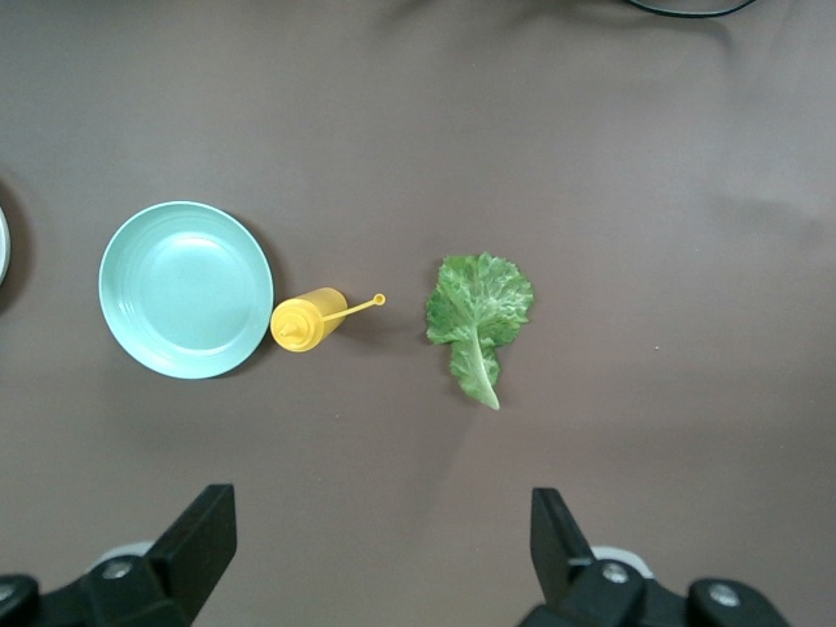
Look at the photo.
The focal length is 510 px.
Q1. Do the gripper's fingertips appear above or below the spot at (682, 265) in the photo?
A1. Below.

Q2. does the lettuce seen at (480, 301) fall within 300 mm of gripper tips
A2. No

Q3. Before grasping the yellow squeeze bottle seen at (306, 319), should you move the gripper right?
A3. No

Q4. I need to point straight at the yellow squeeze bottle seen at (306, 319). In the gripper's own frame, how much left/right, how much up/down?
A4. Left by 8.6 cm and up by 2.5 cm.

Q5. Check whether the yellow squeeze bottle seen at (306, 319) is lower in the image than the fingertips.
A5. No.

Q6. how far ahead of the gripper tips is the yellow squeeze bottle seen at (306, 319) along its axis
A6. 28.0 cm.

